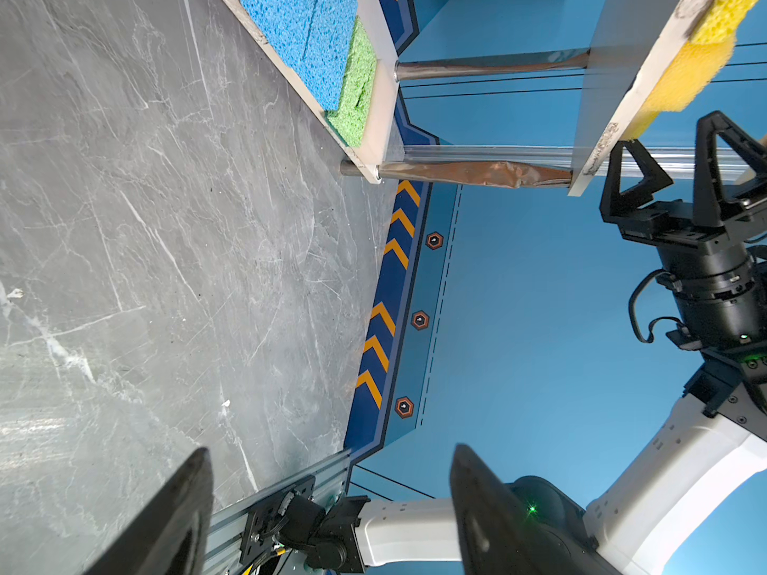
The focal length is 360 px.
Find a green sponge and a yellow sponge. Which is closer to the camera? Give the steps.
Green sponge: pixel (348, 119), depth: about 40.9 cm
Yellow sponge: pixel (707, 50), depth: about 21.9 cm
Depths: 21.9 < 40.9
Closer to the camera: yellow sponge
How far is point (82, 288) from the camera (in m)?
0.25
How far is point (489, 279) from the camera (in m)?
0.85
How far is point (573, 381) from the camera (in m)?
0.74
